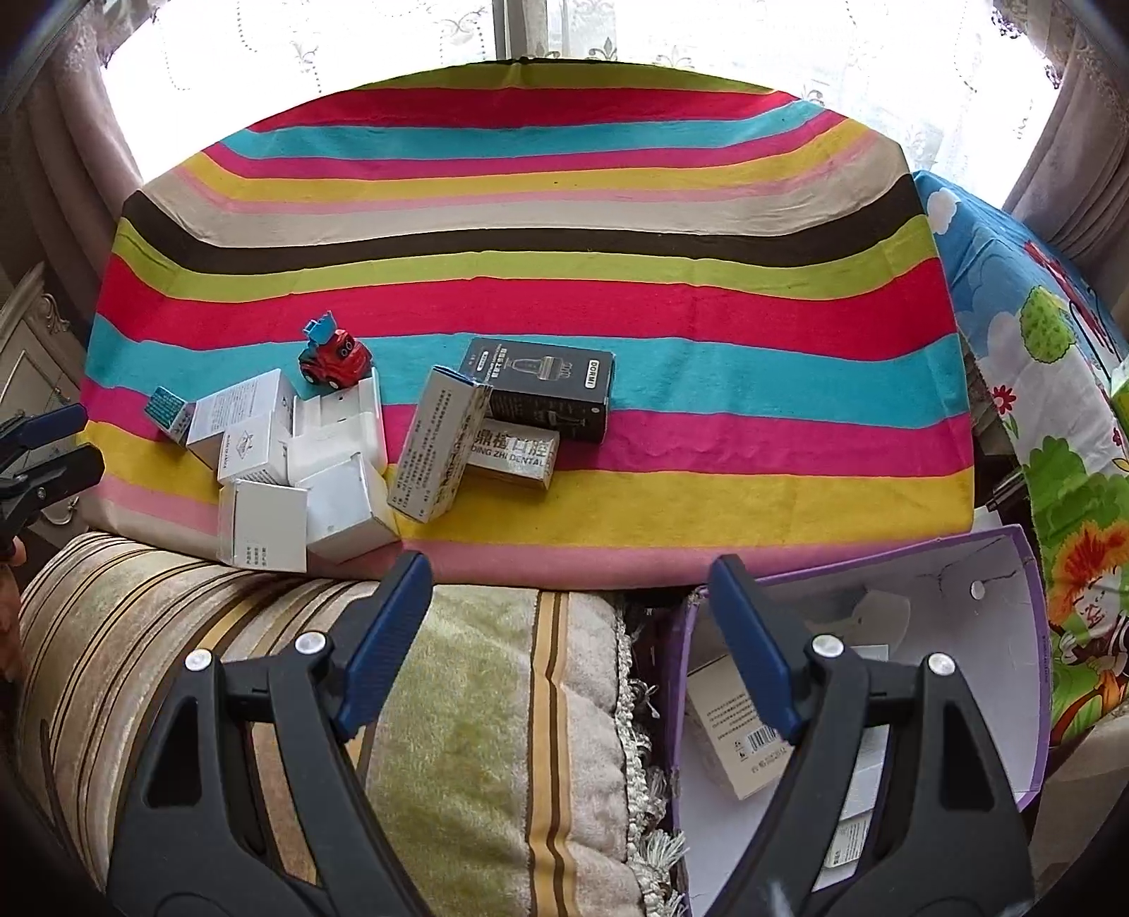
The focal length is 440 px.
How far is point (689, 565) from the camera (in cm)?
21.5
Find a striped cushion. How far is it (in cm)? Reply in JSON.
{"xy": [494, 706], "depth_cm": 13.3}
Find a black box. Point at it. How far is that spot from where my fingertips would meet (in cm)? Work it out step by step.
Where the fingertips would meet: at (575, 557), depth ≈ 12.9 cm
Black box: at (547, 389), depth ≈ 22.6 cm
Ahead = object depth − fingertip depth = 22.6 − 12.9 = 9.7 cm
Right of the fingertips ≈ -1.4 cm
Down from the fingertips ≈ -6.2 cm
Total distance = √(ahead² + right² + down²) = √(9.7² + (-1.4)² + (-6.2)²) = 11.6 cm
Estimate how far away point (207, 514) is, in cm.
22.4
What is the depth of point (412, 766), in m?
0.104
